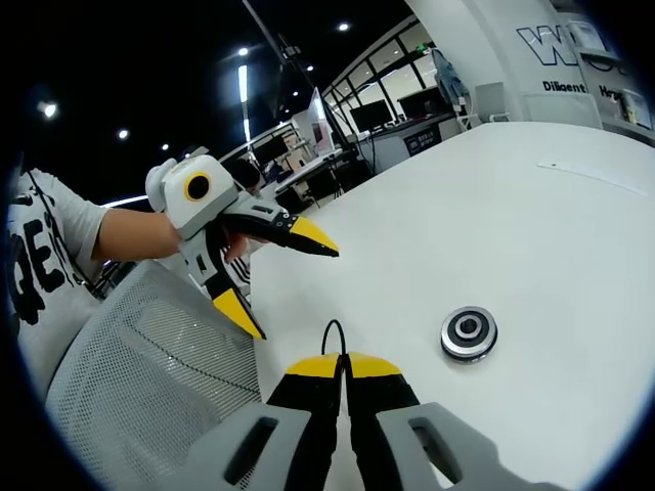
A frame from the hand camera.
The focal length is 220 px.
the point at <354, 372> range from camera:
8.2 cm.
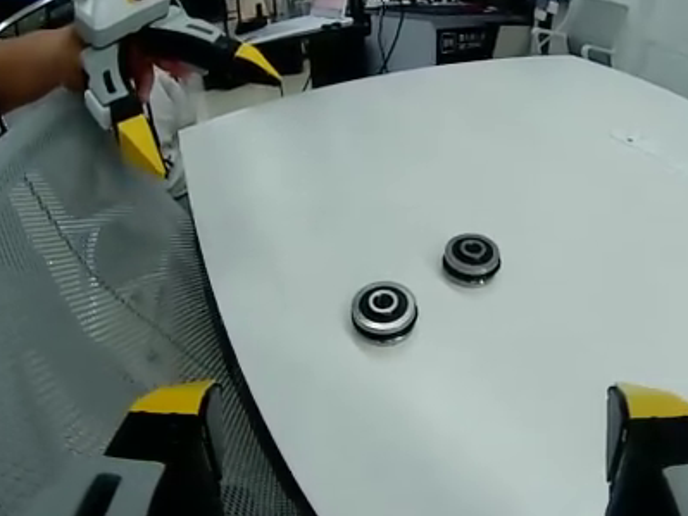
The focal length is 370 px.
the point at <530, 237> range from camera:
28.8 cm.
